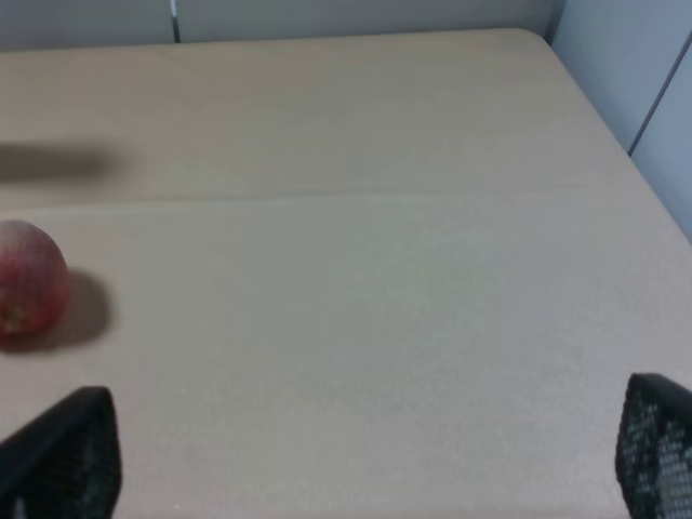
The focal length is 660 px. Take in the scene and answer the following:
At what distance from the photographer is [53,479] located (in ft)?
0.29

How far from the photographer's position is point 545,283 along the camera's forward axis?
0.49 metres

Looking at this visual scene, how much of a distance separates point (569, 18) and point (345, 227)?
0.39m

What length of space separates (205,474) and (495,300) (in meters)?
0.23

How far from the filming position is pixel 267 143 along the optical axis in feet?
1.85

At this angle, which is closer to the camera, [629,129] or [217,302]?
[217,302]

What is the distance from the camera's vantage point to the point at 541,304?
1.562 feet

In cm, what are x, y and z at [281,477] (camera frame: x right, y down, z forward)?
(-3.8, 12.4, 38.0)

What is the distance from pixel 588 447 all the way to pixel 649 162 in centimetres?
31.0

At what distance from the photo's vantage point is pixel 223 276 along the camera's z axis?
46.9cm

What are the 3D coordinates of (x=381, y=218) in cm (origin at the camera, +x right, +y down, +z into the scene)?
(2.6, -3.3, 51.8)

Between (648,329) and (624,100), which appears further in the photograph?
(624,100)

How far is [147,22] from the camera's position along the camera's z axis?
634mm

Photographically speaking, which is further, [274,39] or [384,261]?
[274,39]

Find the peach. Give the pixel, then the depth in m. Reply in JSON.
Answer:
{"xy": [27, 277], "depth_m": 0.391}

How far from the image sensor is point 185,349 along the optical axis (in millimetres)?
428

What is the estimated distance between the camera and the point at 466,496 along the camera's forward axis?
1.249 ft

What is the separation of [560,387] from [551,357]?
0.075ft
